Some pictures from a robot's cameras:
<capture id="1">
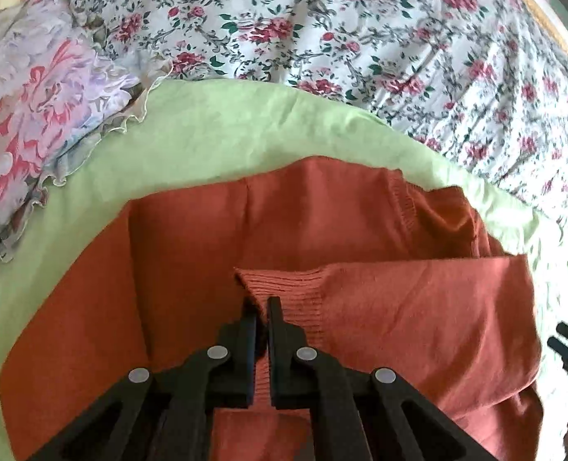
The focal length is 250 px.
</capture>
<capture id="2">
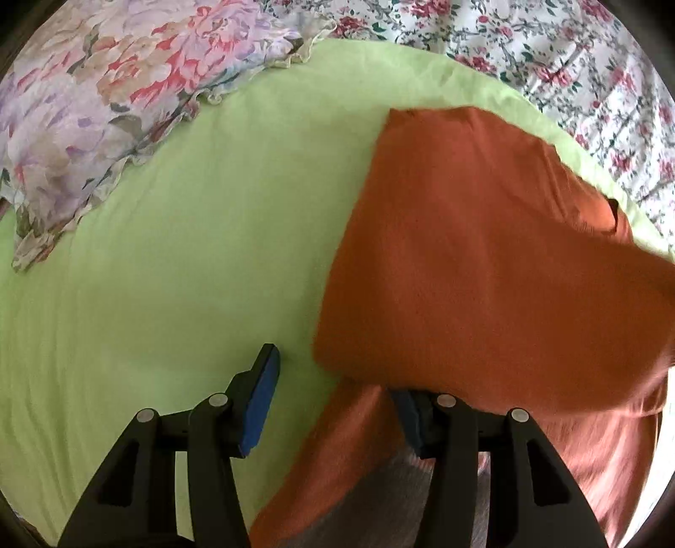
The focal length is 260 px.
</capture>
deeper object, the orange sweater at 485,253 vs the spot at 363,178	spot at 363,178
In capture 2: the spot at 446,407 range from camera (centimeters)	7
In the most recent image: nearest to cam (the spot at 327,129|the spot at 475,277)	spot at 475,277
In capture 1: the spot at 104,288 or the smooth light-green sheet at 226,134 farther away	smooth light-green sheet at 226,134
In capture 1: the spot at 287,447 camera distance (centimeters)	12
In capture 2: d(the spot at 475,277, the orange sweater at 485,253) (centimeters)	2
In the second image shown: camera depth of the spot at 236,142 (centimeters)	17
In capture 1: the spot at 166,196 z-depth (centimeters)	19
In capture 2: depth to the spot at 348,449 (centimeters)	10
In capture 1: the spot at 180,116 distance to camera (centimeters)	23
